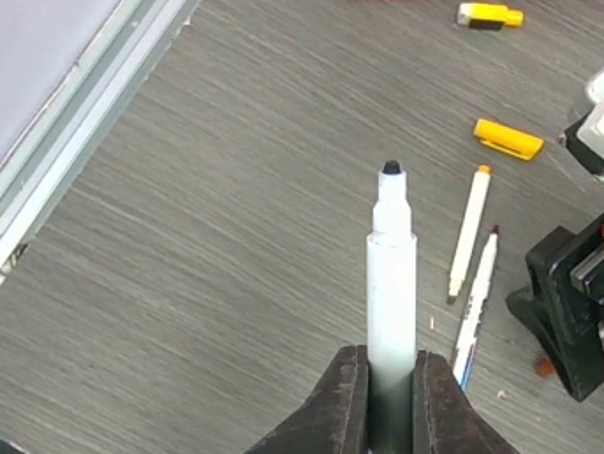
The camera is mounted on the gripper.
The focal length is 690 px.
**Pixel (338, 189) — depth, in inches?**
16.3 inches

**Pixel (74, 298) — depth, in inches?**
15.7 inches

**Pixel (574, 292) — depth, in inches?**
11.1 inches

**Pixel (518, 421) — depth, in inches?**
14.7 inches

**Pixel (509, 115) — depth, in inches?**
16.8 inches

